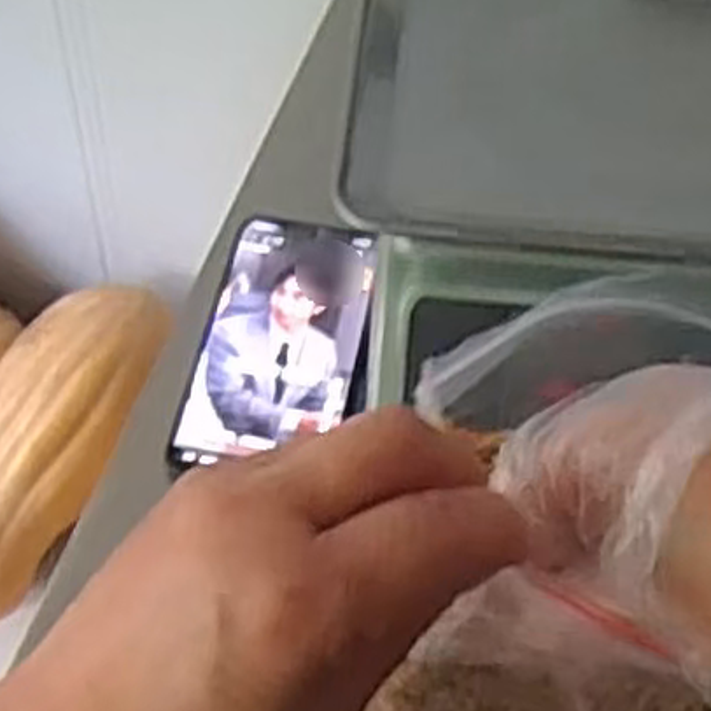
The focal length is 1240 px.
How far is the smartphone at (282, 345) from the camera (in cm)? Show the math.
Edges: (263, 217), (263, 450)
True size across the line of sight ≈ 11.5 cm
Size in pixels = 450 - 217 = 233 px
Distance from the camera = focal length * true size / size in pixels = 1240 * 11.5 / 233 = 61.2 cm
